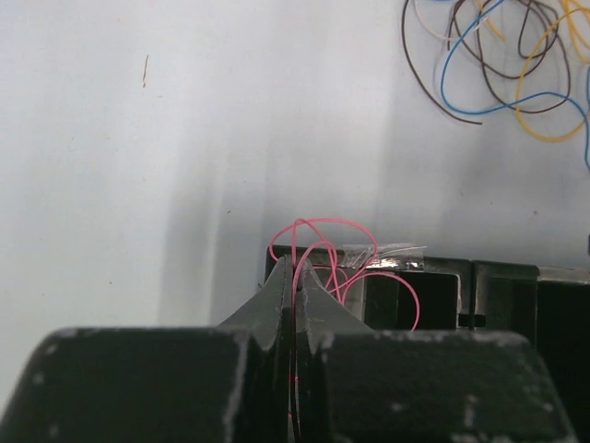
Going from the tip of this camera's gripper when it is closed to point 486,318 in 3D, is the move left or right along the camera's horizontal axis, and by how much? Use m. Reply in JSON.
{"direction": "right", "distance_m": 0.110}

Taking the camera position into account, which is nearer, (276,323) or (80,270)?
(276,323)

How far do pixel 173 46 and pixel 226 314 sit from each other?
0.676ft

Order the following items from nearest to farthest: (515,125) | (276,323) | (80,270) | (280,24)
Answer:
(276,323) → (80,270) → (280,24) → (515,125)

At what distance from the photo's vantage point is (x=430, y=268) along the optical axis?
0.203 metres

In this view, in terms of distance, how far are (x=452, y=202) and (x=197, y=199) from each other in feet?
0.664

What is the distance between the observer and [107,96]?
26.3 cm

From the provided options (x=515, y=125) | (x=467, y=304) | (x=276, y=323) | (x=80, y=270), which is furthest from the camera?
(x=515, y=125)

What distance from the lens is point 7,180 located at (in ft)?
0.817

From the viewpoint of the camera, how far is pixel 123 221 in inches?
10.14

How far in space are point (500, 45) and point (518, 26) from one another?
27mm

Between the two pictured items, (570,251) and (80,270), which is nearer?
(80,270)

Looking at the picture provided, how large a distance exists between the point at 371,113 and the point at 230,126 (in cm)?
11.4

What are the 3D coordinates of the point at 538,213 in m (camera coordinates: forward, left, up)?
(0.304, -0.205, 0.009)

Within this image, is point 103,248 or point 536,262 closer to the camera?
point 103,248

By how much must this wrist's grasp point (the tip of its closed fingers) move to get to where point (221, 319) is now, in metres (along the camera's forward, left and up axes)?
(0.112, 0.054, -0.051)

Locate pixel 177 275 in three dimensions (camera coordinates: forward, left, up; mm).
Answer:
(259, 87, -37)

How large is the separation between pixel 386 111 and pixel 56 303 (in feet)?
0.933

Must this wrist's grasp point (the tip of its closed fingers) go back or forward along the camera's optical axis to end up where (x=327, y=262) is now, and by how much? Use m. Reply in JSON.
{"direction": "forward", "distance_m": 0.043}

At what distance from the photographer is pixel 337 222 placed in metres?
0.279

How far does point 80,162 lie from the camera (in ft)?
0.842

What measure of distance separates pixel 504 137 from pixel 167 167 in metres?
0.278

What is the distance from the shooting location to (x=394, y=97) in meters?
0.295

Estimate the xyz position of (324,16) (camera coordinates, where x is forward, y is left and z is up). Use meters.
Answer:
(0.293, -0.022, 0.170)

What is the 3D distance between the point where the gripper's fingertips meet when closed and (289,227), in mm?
125

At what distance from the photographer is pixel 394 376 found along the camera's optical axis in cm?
3.2

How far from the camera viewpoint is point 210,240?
265 millimetres
